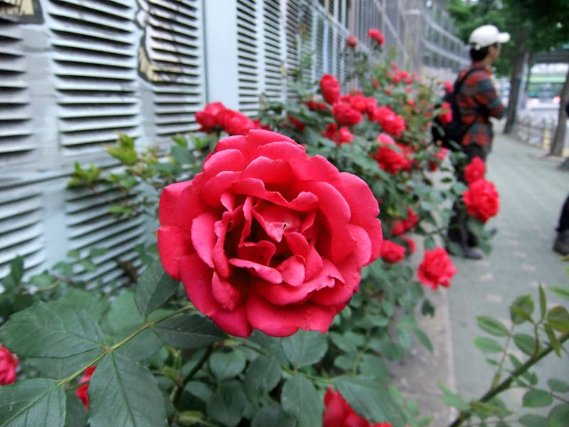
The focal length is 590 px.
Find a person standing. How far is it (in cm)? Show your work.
Position in the image: (476, 119)
Edge pixels: (463, 255), (488, 25)
Size in the image = √((488 - 463)² + (255 - 25)²) = 231 px
Real size ≈ 169.0 cm
Distance from the camera = focal length · real size / size in the image = 590 · 169.0 / 231 = 431.6 cm
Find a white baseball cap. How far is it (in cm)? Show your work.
Position in the image: (487, 36)
Edge pixels: (468, 39), (509, 34)
Size in the image = √((509 - 468)² + (39 - 34)²) = 41 px
Real size ≈ 30.4 cm
Distance from the camera = focal length · real size / size in the image = 590 · 30.4 / 41 = 437.5 cm
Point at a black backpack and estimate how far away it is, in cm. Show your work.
Position in the image: (456, 124)
Edge pixels: (446, 147), (470, 68)
Size in the image = √((470 - 446)² + (147 - 68)²) = 83 px
Real size ≈ 61.0 cm
Distance from the camera = focal length · real size / size in the image = 590 · 61.0 / 83 = 433.6 cm
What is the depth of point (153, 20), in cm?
261.4
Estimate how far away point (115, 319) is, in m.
1.954
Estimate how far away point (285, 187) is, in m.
1.644
